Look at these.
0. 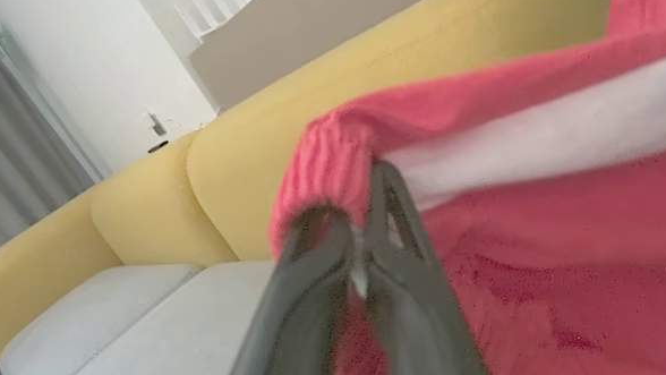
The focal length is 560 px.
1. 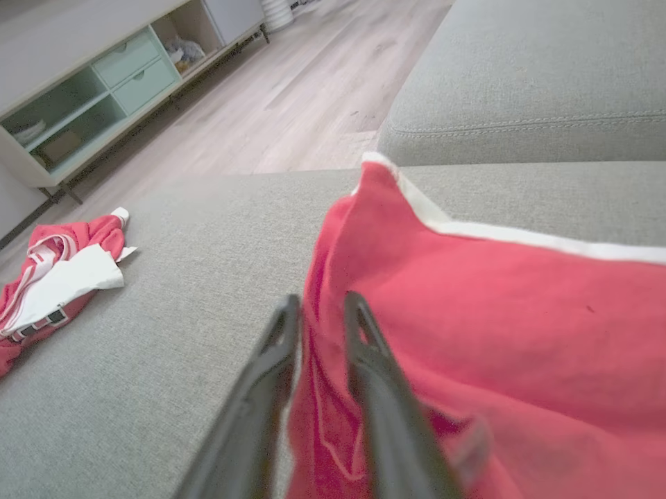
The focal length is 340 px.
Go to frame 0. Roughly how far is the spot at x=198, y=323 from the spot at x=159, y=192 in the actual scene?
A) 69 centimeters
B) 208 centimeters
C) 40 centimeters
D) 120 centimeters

A

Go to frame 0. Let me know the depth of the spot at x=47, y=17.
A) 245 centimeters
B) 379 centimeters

A

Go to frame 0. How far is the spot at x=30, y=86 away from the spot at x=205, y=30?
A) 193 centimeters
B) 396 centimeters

A

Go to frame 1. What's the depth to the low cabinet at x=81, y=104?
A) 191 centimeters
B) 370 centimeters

A

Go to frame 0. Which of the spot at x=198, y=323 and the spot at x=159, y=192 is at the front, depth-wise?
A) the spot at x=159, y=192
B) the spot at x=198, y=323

B

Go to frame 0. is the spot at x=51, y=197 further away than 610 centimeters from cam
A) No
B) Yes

A

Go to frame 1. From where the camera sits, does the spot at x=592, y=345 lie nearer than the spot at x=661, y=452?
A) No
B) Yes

A

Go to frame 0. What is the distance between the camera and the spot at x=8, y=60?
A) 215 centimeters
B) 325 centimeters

B

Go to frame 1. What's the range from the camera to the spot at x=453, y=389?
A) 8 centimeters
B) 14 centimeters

B

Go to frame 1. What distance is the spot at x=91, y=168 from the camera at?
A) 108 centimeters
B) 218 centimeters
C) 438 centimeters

B

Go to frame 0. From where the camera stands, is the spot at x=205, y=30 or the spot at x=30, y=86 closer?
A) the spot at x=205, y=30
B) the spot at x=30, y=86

A

